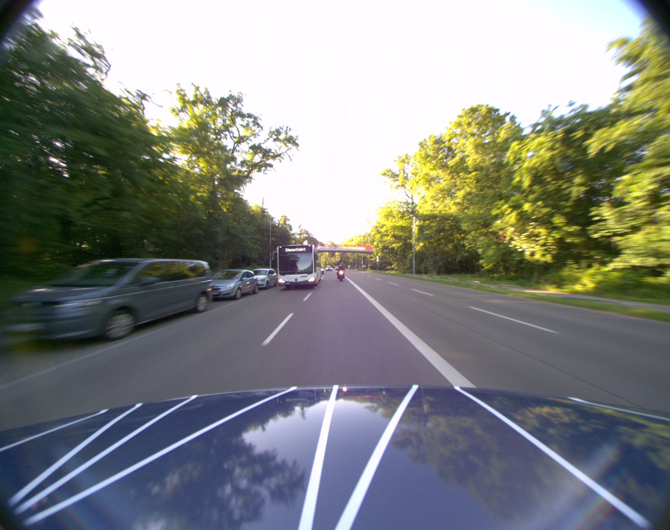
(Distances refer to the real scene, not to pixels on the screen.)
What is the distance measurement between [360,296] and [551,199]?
1422 centimetres

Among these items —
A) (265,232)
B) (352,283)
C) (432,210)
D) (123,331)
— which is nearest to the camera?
(123,331)

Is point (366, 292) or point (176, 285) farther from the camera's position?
point (366, 292)

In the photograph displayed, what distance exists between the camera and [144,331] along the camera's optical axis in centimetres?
652

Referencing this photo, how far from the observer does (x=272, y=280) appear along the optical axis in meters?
17.7

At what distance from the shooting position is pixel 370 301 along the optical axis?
10475mm

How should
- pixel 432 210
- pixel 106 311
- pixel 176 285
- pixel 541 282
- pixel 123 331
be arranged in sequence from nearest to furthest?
pixel 106 311 → pixel 123 331 → pixel 176 285 → pixel 541 282 → pixel 432 210

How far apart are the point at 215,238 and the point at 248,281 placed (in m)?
5.77

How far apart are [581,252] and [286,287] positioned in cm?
1909

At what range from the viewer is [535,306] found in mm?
8202

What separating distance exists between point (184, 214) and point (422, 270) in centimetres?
2965

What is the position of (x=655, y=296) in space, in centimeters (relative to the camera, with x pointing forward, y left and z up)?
(940, -1276, -116)

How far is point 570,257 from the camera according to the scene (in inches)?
563

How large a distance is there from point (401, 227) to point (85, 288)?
139ft

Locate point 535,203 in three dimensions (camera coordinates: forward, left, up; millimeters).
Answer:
(14612, -12394, 3955)

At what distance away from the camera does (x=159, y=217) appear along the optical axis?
1214cm

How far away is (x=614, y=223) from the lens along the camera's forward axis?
535 inches

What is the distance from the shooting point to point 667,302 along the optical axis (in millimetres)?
8713

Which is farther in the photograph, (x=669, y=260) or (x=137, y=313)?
(x=669, y=260)

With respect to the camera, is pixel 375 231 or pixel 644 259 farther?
pixel 375 231

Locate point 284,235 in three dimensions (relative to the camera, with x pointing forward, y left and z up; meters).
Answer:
(35.93, 7.93, 4.85)

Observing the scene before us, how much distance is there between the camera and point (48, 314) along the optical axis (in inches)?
174

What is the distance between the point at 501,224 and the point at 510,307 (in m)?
9.71
